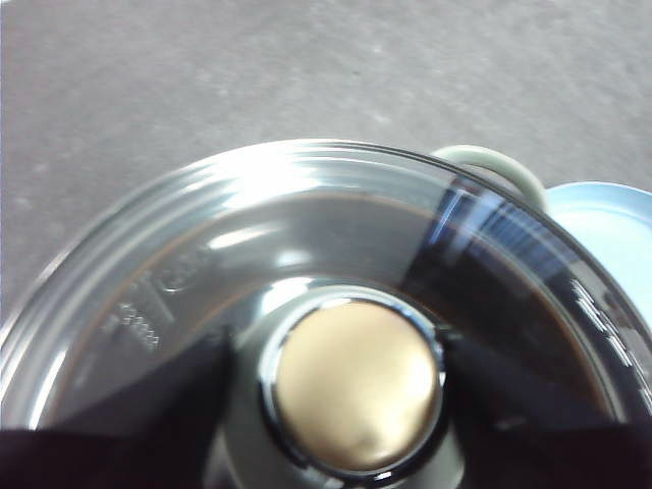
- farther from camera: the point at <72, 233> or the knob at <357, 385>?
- the point at <72, 233>
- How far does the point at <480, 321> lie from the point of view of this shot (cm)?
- 20.2 cm
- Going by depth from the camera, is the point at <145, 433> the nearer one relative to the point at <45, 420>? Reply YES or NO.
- YES
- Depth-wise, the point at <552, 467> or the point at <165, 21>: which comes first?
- the point at <552, 467>
